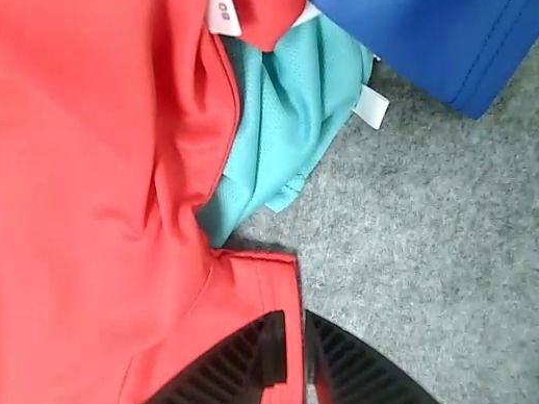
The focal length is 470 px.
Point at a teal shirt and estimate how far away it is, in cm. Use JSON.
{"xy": [292, 109], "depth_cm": 17.2}
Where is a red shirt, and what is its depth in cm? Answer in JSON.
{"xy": [86, 203], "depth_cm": 17.5}
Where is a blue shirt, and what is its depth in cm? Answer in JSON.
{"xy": [450, 34], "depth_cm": 16.7}
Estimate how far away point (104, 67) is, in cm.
13.1
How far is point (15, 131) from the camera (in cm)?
15.9
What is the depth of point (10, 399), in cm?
21.5
